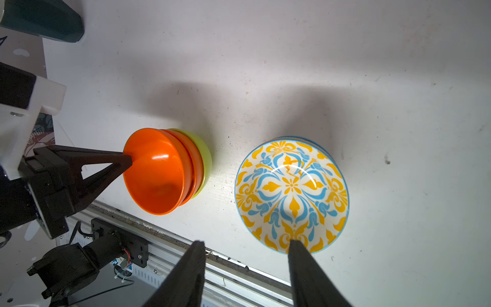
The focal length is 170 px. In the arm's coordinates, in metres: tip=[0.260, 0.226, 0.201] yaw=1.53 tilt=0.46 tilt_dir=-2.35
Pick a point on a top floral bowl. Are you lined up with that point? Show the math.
Top floral bowl: pixel (292, 198)
Where the gripper would land: (284, 176)
Error right in the image ≈ 0.011 m
Error up in the image ≈ -0.028 m
Image right, in the arm's axes = (cos(yaw), sin(yaw)) = (cos(1.53), sin(1.53)) = (0.041, 0.999)
Image up, in the arm's axes = (-sin(yaw), cos(yaw)) = (-0.999, 0.041)
Move = error right * image right + error up * image up = 0.011 * (0.041, 0.999) + (-0.028) * (-0.999, 0.041) = (0.028, 0.010) m
Target = tip + move = (0.260, 0.226) + (0.028, 0.010) = (0.288, 0.236) m
Length of the move = sqrt(0.028^2 + 0.010^2) = 0.030 m
Lined up (within 0.02 m)? 0.030 >= 0.02, so no
